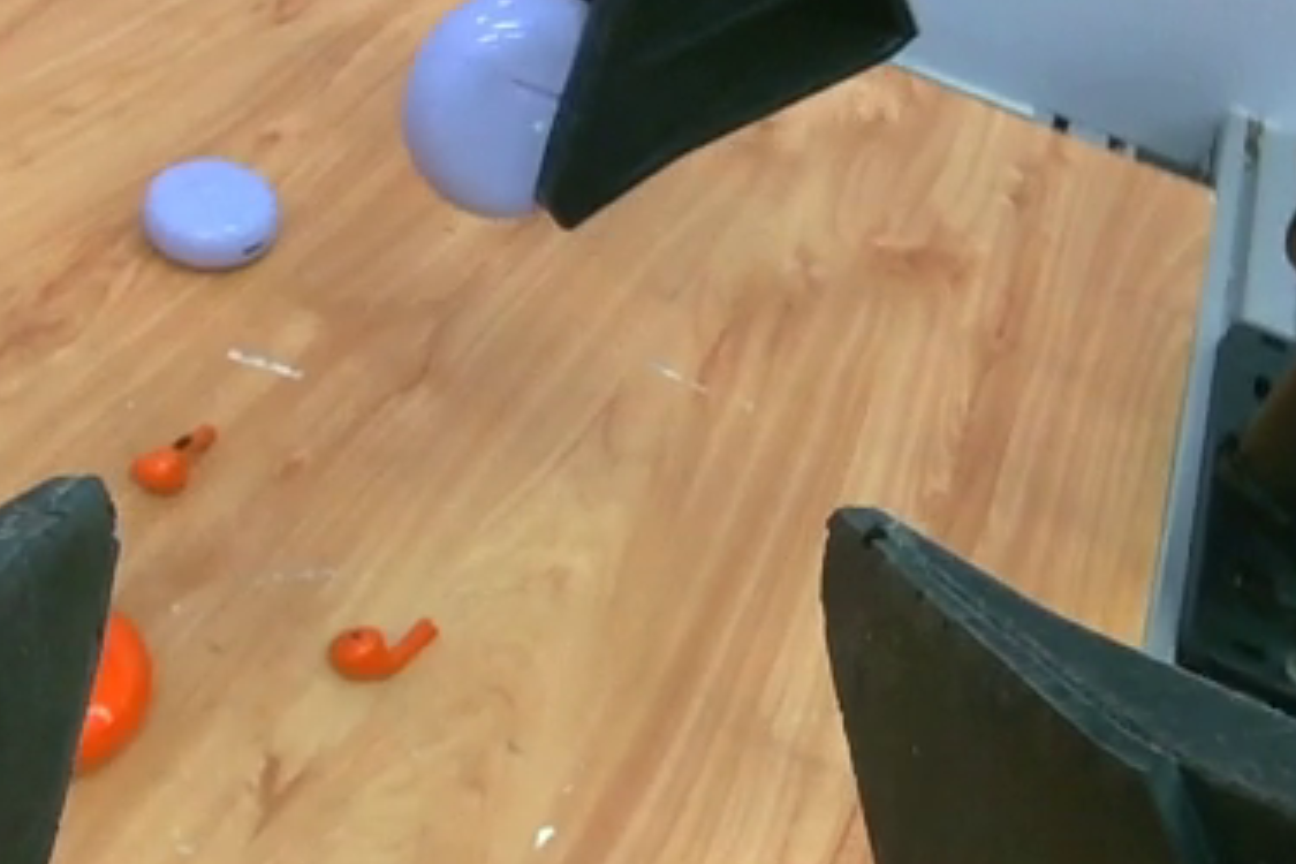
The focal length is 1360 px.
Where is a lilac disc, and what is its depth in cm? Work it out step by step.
Location: (492, 67)
Edges: (411, 72), (555, 111)
Size in pixels = sqrt((555 - 411)^2 + (111 - 72)^2) = 149 px
Actual size: about 3.0 cm
Depth = focal length * actual size / size in pixels = 1360 * 3.0 / 149 = 27.4 cm
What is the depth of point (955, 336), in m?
0.533
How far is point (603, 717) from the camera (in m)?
0.378
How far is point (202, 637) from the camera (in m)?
0.376
